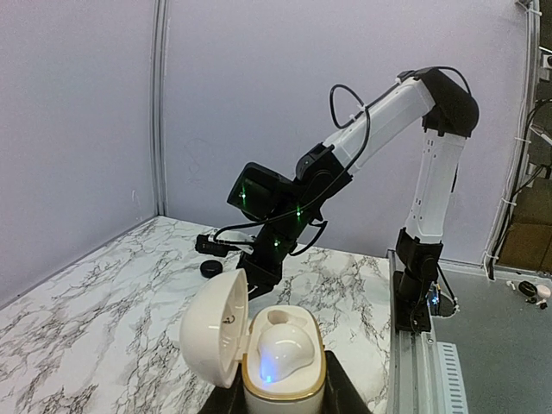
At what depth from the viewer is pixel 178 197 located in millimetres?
909

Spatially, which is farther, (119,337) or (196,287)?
(196,287)

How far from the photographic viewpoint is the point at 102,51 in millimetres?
569

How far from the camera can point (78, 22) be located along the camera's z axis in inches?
18.58

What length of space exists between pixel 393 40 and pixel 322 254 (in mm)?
553

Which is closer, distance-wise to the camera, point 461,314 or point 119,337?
point 119,337

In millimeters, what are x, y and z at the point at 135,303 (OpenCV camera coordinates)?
(-275, 171, 485)

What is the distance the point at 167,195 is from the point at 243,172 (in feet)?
2.011

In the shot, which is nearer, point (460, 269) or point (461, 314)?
point (461, 314)

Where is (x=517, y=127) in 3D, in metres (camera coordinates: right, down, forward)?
(0.578, -0.210, 0.531)

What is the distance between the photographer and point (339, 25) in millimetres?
598

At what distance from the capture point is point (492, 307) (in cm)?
50.2

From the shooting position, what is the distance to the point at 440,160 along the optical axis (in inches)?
16.30

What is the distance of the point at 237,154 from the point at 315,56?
1.113ft

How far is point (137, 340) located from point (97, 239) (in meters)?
0.411

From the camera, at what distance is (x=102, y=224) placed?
0.693m

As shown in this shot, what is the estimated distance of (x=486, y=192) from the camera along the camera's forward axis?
61.1cm
